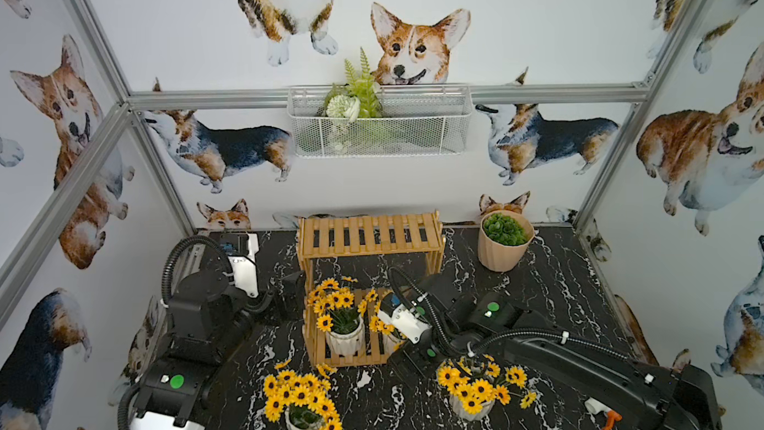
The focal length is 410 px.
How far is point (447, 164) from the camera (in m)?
1.124
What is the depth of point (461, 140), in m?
0.974
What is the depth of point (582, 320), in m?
1.039
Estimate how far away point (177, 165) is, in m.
1.089
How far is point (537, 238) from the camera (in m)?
1.222
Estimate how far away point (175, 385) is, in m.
0.460
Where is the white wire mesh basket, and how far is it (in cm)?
(428, 119), 86.0 cm
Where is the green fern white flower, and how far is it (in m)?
(359, 97), 0.835 m
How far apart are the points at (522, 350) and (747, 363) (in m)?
0.540
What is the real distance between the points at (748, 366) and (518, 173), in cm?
65.7
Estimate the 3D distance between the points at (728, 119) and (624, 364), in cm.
62.6
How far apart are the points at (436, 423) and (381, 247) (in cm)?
39.4
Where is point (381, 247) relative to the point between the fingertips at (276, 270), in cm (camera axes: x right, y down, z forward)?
17.9, -4.4, 13.6
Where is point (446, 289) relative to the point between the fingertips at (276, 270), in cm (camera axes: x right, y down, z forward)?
26.9, 2.7, -8.2
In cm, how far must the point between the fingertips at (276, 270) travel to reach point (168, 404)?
28.6
